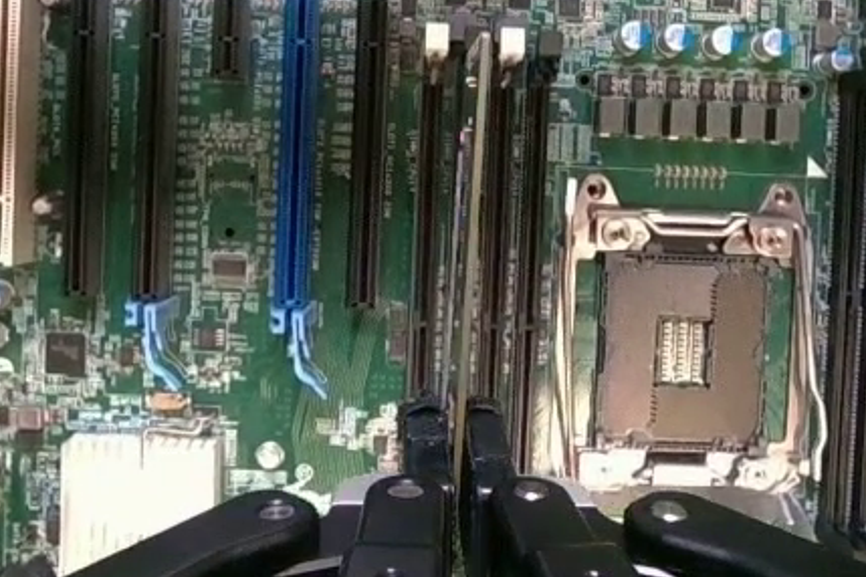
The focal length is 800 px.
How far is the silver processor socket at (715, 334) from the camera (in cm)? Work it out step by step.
Physical size ≈ 7.6 cm
Opposite edges: (560, 331), (812, 336)
Size in pixels = √((812 − 560)² + (336 − 331)²) = 252 px
Depth = focal length × physical size ÷ size in pixels = 800 × 7.6 ÷ 252 = 24.1 cm
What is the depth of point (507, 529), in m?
0.102
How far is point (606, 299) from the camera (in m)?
0.235
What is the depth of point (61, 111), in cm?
23.4
